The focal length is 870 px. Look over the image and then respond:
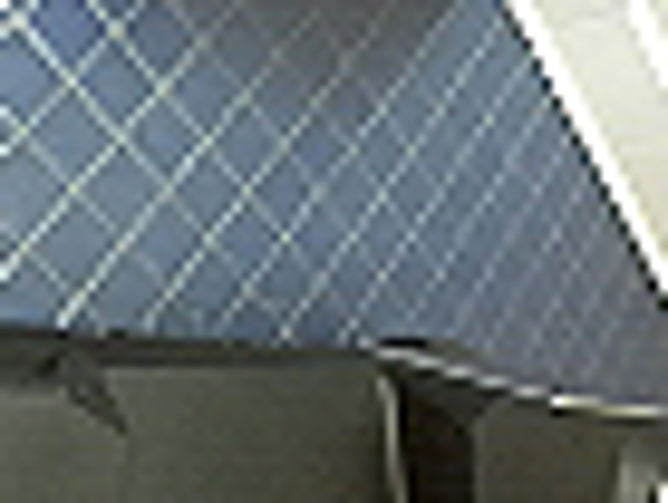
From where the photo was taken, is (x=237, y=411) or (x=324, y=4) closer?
(x=237, y=411)

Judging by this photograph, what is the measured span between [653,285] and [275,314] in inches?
22.88

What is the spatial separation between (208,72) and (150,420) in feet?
1.18

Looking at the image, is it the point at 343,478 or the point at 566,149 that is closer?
the point at 343,478

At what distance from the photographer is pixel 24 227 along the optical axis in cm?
55.5

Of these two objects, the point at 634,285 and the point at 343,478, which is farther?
the point at 634,285

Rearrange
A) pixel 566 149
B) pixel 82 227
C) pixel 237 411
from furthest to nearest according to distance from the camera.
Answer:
pixel 566 149 → pixel 82 227 → pixel 237 411

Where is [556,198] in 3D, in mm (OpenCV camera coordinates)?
(232, -54, 961)

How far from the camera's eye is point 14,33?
556mm

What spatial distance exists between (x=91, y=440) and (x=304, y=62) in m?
0.48

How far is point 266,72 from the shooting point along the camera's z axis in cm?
69.9

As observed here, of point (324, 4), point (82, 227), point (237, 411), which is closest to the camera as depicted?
point (237, 411)

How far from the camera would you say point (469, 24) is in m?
0.87

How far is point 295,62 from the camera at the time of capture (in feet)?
2.36

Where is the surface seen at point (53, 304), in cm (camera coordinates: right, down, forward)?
(-18.9, 3.5, 56.6)

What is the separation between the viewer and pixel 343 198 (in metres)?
0.75

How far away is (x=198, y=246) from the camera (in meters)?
0.65

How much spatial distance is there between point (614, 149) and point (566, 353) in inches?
9.06

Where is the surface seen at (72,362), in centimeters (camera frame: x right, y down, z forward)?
(-10.7, 4.5, 34.3)

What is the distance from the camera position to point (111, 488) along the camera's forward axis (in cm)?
30.2

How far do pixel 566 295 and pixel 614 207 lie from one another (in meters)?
0.13

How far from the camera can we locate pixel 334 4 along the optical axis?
74.9 cm

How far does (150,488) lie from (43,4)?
0.36 meters
